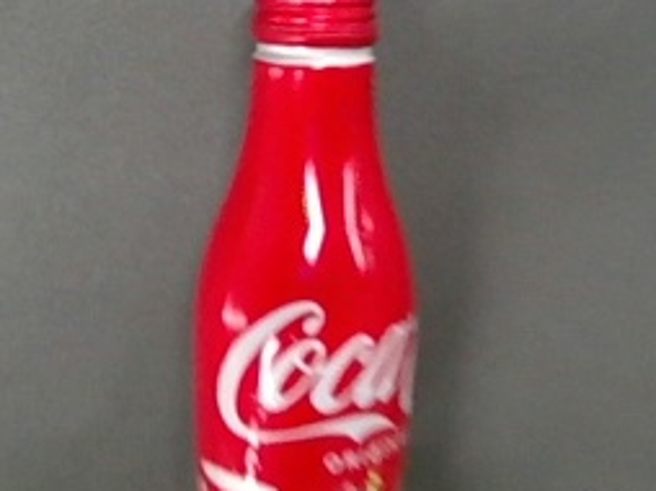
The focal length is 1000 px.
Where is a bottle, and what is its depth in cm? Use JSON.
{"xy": [306, 357], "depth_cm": 19.6}
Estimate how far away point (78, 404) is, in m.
0.26
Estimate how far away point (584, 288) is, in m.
0.26
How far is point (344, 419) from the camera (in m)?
0.20
